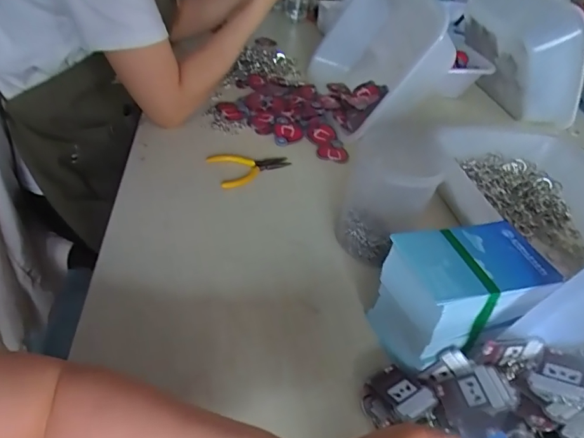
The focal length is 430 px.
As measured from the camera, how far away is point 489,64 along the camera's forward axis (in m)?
0.91

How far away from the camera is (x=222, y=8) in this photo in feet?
2.72

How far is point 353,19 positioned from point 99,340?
73.3cm

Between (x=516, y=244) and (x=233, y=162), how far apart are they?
0.38 m

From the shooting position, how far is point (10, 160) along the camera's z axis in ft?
2.39

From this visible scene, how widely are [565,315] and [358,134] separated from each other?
1.371 feet

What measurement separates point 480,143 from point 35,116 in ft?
2.35

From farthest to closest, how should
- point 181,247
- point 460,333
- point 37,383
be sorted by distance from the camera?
point 181,247 > point 460,333 > point 37,383

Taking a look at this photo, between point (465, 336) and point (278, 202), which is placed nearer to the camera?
point (465, 336)

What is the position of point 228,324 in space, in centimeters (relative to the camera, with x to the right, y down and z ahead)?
(-6.6, 10.8, 43.4)

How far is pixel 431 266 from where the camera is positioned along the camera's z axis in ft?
1.26

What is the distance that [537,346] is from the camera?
38.4 cm

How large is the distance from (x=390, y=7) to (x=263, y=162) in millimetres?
422

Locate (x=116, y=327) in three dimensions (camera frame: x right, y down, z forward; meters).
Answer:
(-0.173, 0.107, 0.407)

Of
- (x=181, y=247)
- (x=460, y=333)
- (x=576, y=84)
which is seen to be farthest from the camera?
(x=576, y=84)

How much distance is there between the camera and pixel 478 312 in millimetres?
391

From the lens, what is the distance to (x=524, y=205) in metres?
0.67

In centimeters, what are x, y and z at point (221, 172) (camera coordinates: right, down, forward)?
(-10.3, -6.7, 60.7)

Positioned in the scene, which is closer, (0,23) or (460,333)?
(460,333)

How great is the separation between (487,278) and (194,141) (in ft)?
1.47

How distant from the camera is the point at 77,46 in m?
0.59

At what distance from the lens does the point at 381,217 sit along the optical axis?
525 mm

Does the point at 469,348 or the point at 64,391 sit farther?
the point at 469,348
